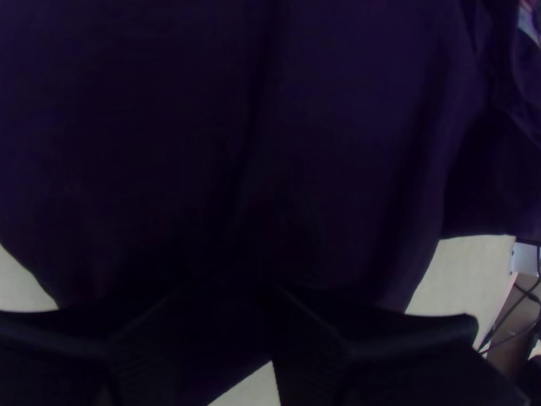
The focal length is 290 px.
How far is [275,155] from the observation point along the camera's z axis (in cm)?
9.2

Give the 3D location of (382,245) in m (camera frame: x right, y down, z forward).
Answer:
(0.048, 0.017, 0.116)

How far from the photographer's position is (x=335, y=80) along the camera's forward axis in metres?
0.09

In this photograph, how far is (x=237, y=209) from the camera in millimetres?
93

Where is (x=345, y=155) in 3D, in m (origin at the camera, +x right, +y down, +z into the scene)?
(0.026, -0.016, 0.097)

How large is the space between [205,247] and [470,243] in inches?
8.69

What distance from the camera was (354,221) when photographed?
108mm

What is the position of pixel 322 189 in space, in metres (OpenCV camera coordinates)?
(0.018, -0.005, 0.100)

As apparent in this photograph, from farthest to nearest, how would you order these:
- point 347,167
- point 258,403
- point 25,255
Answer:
point 258,403, point 347,167, point 25,255

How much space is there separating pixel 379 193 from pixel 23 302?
5.52 inches

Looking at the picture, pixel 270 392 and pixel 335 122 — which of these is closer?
pixel 335 122

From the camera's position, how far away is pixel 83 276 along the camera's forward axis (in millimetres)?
75

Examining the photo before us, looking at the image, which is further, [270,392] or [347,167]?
[270,392]

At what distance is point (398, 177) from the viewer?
0.11 m

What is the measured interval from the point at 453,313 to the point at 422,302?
0.07 meters

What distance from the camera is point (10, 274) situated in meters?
0.07

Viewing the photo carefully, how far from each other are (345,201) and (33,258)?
109mm

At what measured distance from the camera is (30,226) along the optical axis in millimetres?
65

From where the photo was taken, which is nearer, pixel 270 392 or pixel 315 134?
pixel 315 134

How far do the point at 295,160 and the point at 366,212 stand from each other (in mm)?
36

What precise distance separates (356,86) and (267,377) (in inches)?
5.14

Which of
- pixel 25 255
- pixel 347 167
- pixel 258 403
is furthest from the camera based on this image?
pixel 258 403

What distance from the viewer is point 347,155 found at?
98mm
